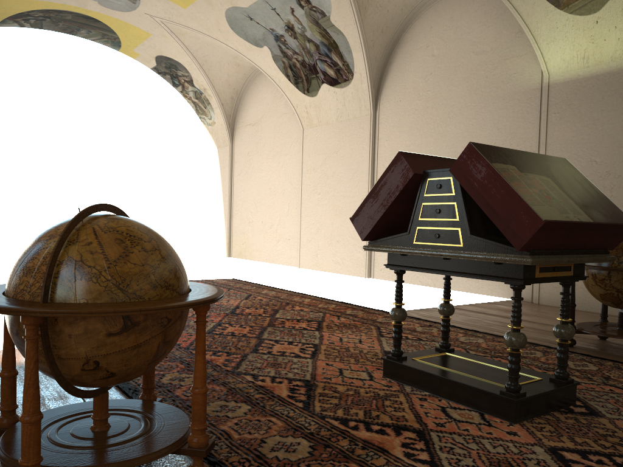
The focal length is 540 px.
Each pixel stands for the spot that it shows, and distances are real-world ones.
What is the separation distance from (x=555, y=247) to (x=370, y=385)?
6.10ft

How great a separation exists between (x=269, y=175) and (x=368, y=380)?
13910mm

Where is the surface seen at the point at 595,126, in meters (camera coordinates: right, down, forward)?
(4.82, -2.00, 9.14)

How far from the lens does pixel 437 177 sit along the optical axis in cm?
413

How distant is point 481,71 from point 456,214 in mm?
8265

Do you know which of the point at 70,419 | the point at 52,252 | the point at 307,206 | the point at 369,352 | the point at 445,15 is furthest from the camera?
the point at 307,206

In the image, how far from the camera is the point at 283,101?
56.7 feet

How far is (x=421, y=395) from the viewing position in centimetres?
429

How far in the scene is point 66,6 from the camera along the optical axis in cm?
1577

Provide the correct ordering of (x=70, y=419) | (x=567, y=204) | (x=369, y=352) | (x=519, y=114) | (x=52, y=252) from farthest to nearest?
(x=519, y=114) > (x=369, y=352) > (x=567, y=204) > (x=70, y=419) > (x=52, y=252)

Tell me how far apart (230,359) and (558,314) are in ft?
19.8

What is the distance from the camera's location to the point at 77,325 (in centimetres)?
243

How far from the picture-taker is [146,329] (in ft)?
8.45

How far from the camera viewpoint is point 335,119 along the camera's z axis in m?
14.9

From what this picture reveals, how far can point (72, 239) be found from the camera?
254 cm

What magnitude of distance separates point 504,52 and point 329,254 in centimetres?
692

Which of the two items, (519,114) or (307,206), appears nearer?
(519,114)

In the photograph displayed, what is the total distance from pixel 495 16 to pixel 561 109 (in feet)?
8.55

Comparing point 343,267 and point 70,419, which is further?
point 343,267

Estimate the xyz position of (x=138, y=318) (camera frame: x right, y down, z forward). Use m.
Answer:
(-0.81, 0.35, 2.53)

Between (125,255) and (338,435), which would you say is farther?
(338,435)

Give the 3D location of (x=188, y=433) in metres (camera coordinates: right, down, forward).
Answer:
(-0.66, 1.01, 2.89)

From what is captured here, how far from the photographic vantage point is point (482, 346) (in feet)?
20.1
